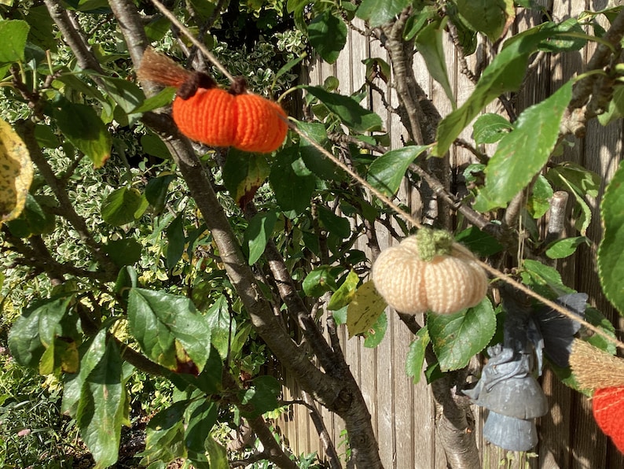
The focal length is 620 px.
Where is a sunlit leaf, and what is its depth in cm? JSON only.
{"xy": [523, 151], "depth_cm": 27.4}
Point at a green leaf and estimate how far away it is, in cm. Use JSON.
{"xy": [103, 405], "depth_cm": 41.2}
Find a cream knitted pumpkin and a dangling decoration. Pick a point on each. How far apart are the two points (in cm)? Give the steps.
Cream knitted pumpkin: at (429, 275), depth ≈ 32.2 cm
Dangling decoration: at (522, 368), depth ≈ 39.6 cm
Gap across the image ≈ 9.7 cm
Depth gap = 39.6 - 32.2 = 7.4 cm
Distance = √(gap across the image² + depth gap²) = √(9.7² + 7.4²) = 12.2 cm
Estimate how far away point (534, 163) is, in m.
0.27
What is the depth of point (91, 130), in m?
0.41
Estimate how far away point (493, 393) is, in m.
0.41
